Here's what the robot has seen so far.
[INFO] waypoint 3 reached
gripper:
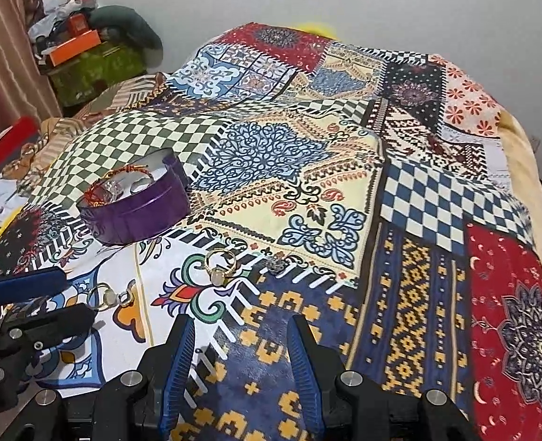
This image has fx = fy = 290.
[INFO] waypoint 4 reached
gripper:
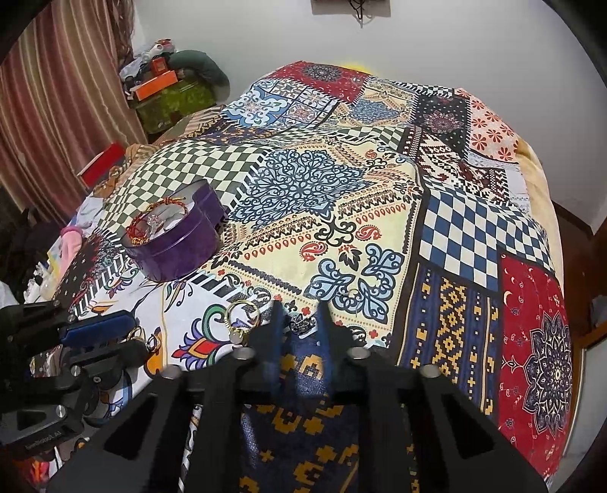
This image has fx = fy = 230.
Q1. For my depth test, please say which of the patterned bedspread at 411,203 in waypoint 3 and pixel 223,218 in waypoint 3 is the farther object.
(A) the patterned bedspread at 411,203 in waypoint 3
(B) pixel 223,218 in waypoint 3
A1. A

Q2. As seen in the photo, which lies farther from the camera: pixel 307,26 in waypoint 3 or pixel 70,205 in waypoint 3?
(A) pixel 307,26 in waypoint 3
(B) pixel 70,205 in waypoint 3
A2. A

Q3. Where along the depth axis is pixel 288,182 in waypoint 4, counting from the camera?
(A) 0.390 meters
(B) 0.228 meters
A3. B

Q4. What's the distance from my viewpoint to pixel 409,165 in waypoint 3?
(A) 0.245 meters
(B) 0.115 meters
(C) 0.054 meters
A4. A

